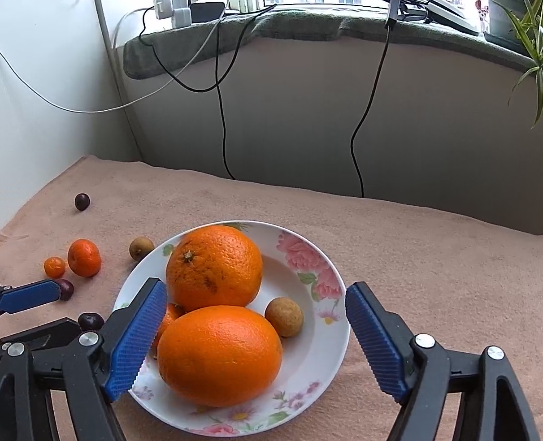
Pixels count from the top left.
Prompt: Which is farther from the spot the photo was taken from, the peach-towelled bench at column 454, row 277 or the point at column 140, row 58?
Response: The point at column 140, row 58, it's more distant.

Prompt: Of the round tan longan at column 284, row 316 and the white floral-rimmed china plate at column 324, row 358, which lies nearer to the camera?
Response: The nearer one is the white floral-rimmed china plate.

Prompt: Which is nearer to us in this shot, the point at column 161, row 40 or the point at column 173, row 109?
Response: The point at column 161, row 40 is in front.

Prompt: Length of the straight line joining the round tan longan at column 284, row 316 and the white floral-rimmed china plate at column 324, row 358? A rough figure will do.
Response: Estimated: 4 centimetres.

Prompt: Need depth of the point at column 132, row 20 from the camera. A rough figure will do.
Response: Roughly 43 centimetres.

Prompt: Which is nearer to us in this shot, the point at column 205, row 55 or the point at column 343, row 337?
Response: Pretty sure it's the point at column 343, row 337.

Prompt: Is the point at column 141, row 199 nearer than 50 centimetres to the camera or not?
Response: yes

